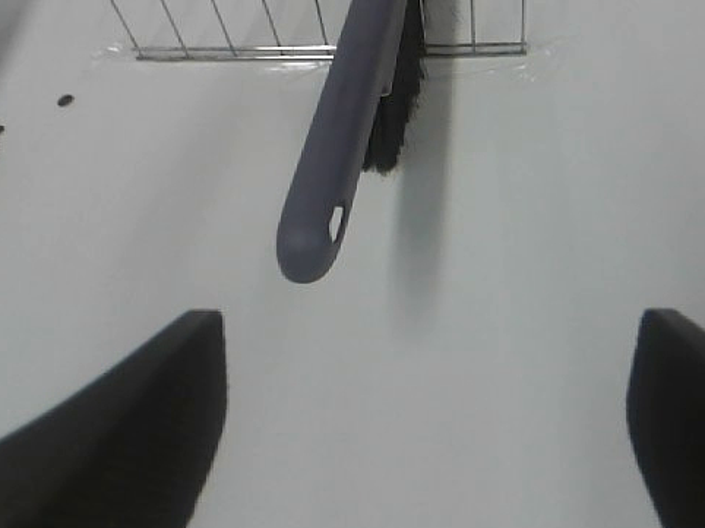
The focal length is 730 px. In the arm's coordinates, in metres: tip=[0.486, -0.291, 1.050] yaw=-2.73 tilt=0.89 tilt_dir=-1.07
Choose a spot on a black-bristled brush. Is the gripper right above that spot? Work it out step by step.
Black-bristled brush: pixel (362, 97)
Where the gripper would land: (478, 524)
Offset right in the image ≈ -0.047 m
Offset up in the image ≈ 0.184 m
Image right, in the arm's axes = (cos(yaw), sin(yaw)) = (cos(-2.73), sin(-2.73)) = (-0.916, -0.400)
Image up, in the arm's axes = (-sin(yaw), cos(yaw)) = (0.400, -0.916)
Move = offset right * image right + offset up * image up = -0.047 * (-0.916, -0.400) + 0.184 * (0.400, -0.916) = (0.117, -0.150) m
New position = tip + move = (0.486, -0.291) + (0.117, -0.150) = (0.603, -0.441) m
Distance to move = sqrt(0.117^2 + (-0.150)^2) = 0.190 m
Lined up (within 0.02 m)? 0.190 >= 0.02, so no
